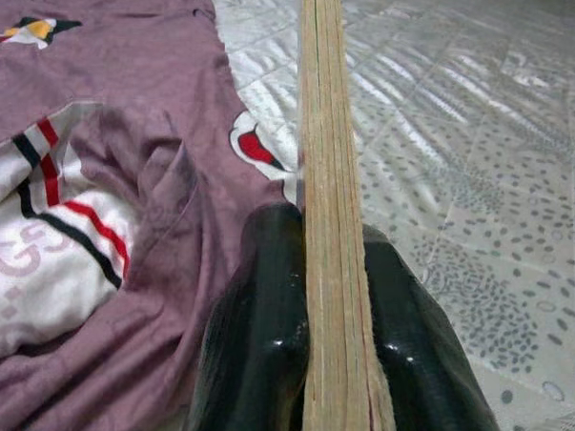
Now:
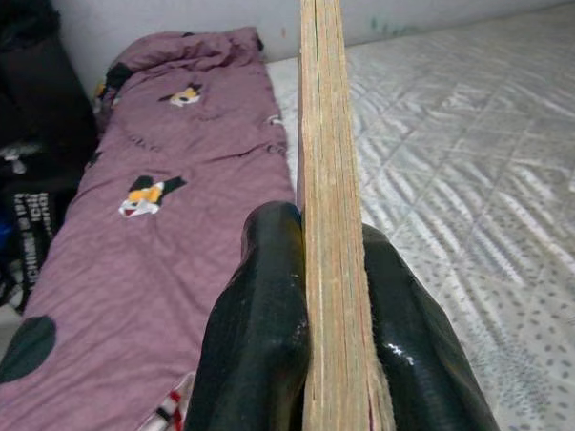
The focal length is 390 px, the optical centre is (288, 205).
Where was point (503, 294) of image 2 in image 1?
[451, 129]
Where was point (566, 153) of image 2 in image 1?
[497, 49]
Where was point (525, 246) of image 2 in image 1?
[467, 100]
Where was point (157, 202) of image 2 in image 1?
[47, 39]
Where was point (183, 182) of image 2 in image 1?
[82, 24]
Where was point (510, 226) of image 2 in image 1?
[452, 87]
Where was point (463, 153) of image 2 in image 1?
[402, 42]
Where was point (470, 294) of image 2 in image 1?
[417, 128]
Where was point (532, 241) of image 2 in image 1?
[473, 98]
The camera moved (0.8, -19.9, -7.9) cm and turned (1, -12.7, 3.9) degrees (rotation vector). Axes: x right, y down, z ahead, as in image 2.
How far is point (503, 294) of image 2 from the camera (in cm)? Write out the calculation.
Same point in image 1: (451, 129)
Lens distortion: small
With the camera's turn undone = (451, 129) rotated by (-1, 12.7, -3.9) degrees = (558, 111)
Disparity in y = 111 - 294 = -183 px
Pixels from centre = 111 - 205 = -94 px
Depth = (focal length × move down - pixels from centre × move ahead) / disparity = (390 × (-19.9) - (-94) × (-7.9)) / (-183) = (-7761 - 742.6) / (-183) = -8503.6 / (-183) = 46.5 cm
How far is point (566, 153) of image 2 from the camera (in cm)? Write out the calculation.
Same point in image 1: (497, 49)
Lens distortion: small
With the camera's turn undone = (497, 49) rotated by (-1, 12.7, -3.9) degrees = (610, 13)
Disparity in y = 13 - 153 = -140 px
Pixels from centre = 13 - 205 = -192 px
Depth = (focal length × move down - pixels from centre × move ahead) / disparity = (390 × (-19.9) - (-192) × (-7.9)) / (-140) = (-7761 - 1516.8) / (-140) = -9277.8 / (-140) = 66.3 cm
